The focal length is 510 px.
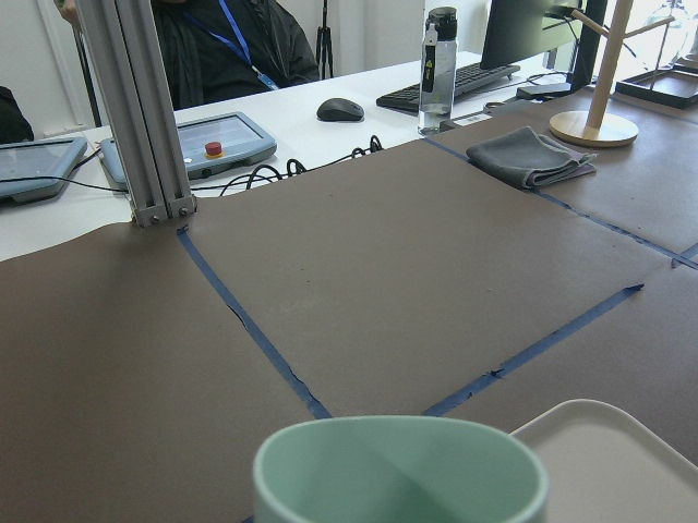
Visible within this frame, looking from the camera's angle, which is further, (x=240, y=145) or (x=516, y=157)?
(x=240, y=145)

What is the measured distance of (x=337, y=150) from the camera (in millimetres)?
997

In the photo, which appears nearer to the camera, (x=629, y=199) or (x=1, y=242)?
(x=629, y=199)

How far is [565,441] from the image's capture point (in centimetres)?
33.3

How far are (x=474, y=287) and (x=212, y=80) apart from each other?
46.92 inches

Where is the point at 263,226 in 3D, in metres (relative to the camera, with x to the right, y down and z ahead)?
(-0.098, -0.044, 0.576)

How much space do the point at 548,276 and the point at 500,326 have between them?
9.4cm

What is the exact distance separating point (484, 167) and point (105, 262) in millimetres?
476

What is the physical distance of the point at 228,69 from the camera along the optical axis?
1430mm

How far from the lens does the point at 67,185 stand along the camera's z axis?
0.911 metres

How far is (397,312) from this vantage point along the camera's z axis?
17.65 inches

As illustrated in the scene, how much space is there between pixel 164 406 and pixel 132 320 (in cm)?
11.1

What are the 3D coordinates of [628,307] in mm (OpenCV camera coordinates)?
(246, 38, 446)

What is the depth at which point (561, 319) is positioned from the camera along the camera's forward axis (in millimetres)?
435

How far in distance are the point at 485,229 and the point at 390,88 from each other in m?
0.873

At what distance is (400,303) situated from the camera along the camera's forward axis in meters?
0.458

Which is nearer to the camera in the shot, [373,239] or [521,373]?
[521,373]

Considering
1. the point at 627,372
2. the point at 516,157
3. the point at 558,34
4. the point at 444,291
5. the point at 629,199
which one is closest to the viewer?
the point at 627,372

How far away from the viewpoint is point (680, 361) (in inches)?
15.45

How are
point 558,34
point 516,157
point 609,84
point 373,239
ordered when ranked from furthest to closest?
1. point 558,34
2. point 609,84
3. point 516,157
4. point 373,239

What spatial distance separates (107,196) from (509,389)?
0.757 m

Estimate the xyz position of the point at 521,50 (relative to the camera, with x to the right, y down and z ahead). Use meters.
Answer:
(0.343, -0.426, 1.009)

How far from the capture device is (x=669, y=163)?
0.687 metres
